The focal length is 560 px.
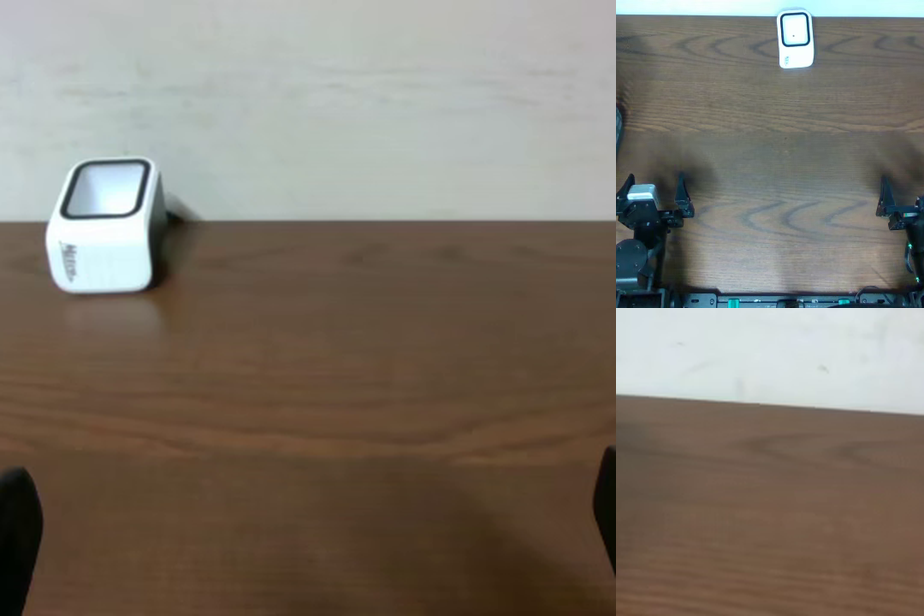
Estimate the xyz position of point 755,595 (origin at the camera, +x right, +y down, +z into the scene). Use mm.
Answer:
(-9, 85, 353)

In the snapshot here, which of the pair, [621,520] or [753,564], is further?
[621,520]

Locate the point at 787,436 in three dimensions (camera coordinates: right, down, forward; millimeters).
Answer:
(17, -24, 551)

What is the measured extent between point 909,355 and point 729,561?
0.323 meters

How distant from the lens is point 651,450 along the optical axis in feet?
1.682

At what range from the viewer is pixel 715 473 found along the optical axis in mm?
484

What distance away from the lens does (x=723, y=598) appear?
35.0 cm

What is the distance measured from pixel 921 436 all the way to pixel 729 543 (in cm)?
25.9

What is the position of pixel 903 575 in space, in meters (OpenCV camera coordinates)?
(0.091, 0.077, 0.378)

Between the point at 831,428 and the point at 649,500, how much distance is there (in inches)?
8.41

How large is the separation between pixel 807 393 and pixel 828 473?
0.474 feet

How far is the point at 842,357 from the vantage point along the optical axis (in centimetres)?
59.2

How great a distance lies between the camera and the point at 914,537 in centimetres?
41.7

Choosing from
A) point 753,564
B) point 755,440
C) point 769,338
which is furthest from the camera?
point 769,338

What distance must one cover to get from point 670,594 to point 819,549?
0.364 ft

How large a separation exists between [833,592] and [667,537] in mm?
126

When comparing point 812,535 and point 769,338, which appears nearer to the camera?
point 812,535

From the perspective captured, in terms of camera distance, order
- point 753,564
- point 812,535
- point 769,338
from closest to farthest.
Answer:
1. point 753,564
2. point 812,535
3. point 769,338

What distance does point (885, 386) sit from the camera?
1.989ft

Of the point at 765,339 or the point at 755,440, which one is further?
the point at 765,339

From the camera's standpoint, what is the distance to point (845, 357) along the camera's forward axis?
592 millimetres

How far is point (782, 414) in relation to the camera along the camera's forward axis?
1.954 ft

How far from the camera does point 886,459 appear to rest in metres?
0.522
